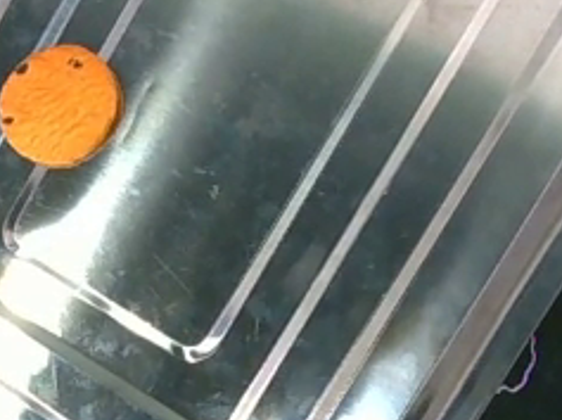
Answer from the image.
Locate a steel tray and estimate the distance from the camera (centimeters). Format: JSON
Answer: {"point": [354, 266], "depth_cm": 31}
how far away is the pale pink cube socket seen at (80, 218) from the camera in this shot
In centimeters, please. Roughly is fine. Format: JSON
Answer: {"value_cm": null}
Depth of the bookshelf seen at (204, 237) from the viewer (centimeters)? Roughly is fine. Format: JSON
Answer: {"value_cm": null}
To pick up the thin orange cookie, how wide is it across (centimeters)? Roughly is fine. Format: JSON
Answer: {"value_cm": 4}
